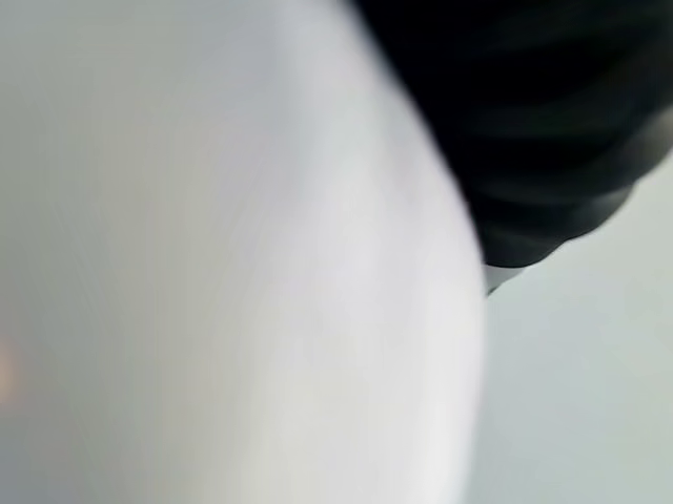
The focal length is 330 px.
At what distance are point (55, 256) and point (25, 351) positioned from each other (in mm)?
21

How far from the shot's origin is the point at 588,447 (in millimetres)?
514

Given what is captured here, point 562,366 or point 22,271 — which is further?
point 562,366

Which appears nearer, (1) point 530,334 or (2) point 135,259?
(2) point 135,259

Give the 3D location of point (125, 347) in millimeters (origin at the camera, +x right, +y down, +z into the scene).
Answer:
(-49, 17, 74)

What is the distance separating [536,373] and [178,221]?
0.64m

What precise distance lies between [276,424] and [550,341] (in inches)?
24.67

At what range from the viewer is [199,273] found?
85mm

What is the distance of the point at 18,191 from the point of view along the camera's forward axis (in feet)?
0.24

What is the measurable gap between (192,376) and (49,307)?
0.03 meters

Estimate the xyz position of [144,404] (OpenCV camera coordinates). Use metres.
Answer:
(-0.045, 0.030, 0.074)

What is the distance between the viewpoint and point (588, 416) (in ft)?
1.73

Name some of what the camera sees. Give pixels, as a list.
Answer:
- white duvet [211,264]

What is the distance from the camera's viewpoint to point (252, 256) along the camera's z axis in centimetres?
9.9

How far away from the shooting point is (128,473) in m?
0.07

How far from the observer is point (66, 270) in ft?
0.24

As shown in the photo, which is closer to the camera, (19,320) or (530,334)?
(19,320)

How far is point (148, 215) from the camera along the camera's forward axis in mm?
84
